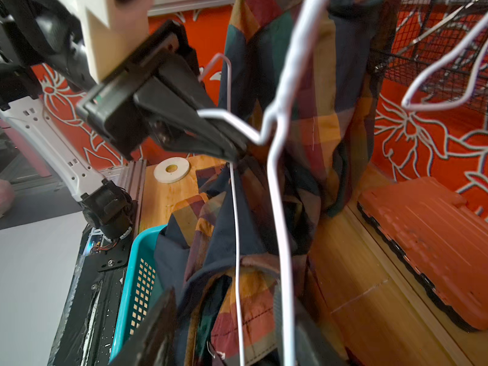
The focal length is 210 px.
direction to move the plaid shirt at (x=329, y=143) to reach the teal basket at (x=142, y=287), left or right: left
Looking at the image, the plaid shirt at (x=329, y=143) is positioned relative to the teal basket at (x=142, y=287) in this vertical direction: up.
